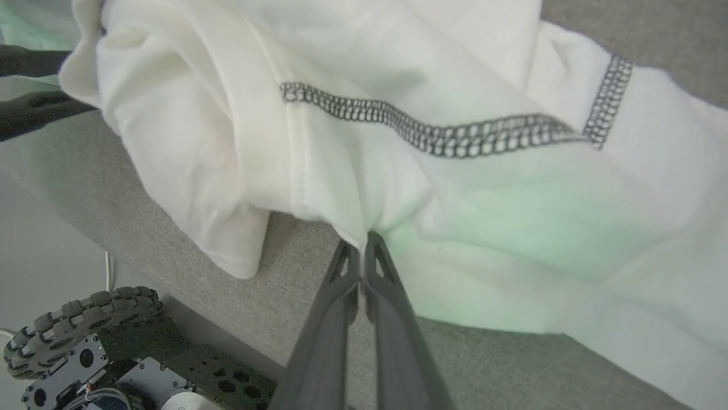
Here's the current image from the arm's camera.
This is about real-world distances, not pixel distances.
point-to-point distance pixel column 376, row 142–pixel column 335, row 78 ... 2.8 cm
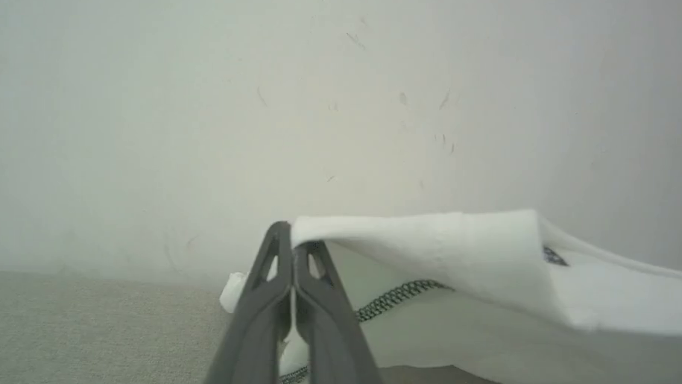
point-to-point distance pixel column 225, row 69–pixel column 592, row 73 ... 54.1 cm
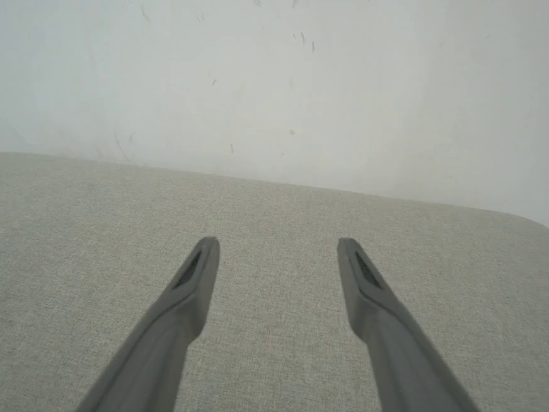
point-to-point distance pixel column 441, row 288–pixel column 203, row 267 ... 30.4 cm
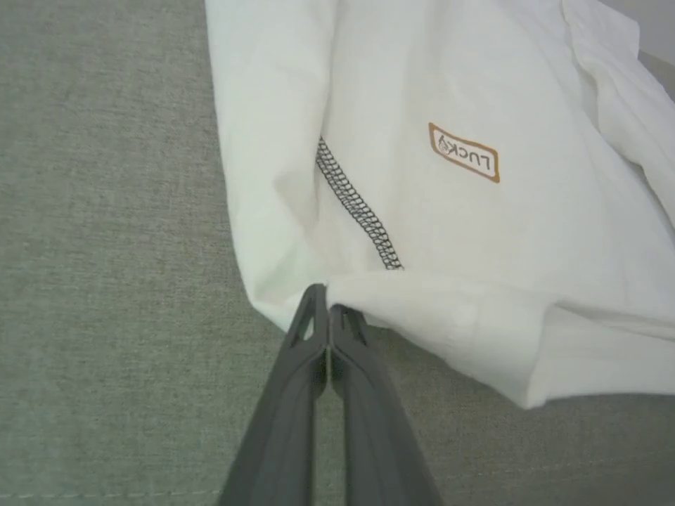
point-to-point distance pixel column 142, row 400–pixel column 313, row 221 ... 8.6 cm
